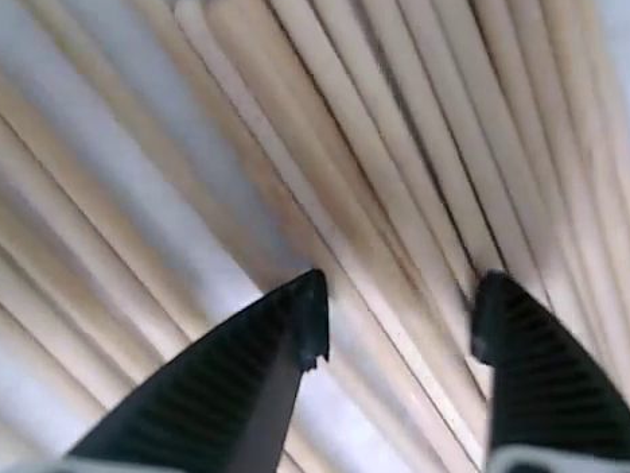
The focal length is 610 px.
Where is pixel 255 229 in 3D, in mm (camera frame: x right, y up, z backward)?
(-12, 1, -124)

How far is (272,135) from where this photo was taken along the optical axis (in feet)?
0.382

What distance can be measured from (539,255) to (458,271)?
19 millimetres

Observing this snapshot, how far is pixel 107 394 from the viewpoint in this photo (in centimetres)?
13.2

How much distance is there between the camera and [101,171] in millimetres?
115

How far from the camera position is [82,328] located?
0.125 m

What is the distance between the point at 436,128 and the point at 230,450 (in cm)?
7.1

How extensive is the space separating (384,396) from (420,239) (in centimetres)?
4.0

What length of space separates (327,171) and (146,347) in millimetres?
52

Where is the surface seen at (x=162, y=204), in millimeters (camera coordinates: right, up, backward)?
(-30, 6, -119)

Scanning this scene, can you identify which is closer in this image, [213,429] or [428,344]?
[213,429]

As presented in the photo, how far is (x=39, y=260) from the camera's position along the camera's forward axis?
0.119 metres

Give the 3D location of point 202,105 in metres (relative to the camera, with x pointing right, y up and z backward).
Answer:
(-0.021, 0.024, -0.113)

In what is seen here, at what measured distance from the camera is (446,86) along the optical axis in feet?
0.383

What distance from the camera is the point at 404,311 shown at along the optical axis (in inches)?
5.27

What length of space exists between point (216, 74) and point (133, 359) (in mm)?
61

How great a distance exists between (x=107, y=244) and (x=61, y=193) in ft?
0.042

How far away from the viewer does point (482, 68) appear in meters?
0.116

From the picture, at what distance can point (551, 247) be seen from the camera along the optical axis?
0.438ft

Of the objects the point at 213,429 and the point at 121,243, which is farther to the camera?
the point at 121,243

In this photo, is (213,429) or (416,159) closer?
(213,429)
